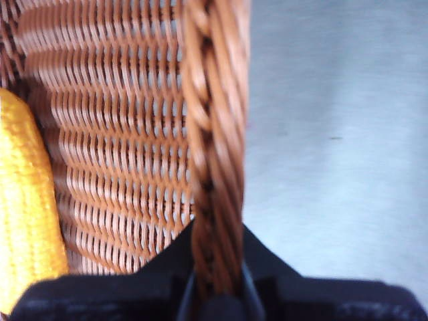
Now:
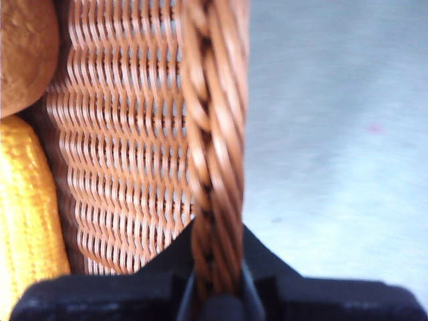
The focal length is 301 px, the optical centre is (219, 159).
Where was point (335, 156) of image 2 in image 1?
hidden
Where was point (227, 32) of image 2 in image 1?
moved
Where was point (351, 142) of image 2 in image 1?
hidden
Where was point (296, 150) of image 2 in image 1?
hidden
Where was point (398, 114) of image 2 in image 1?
[270, 107]
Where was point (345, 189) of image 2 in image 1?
hidden
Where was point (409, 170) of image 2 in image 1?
[296, 157]
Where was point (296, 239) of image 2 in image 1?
hidden
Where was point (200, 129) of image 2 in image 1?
moved
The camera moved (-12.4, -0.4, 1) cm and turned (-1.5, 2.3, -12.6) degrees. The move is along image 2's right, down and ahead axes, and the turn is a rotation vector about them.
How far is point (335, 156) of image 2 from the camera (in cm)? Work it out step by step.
Match in image 1: hidden, so can't triangulate
Depth ~ 30.5 cm
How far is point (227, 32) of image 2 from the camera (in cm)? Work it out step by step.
Match in image 1: it moved, so can't triangulate
Depth ~ 7.1 cm
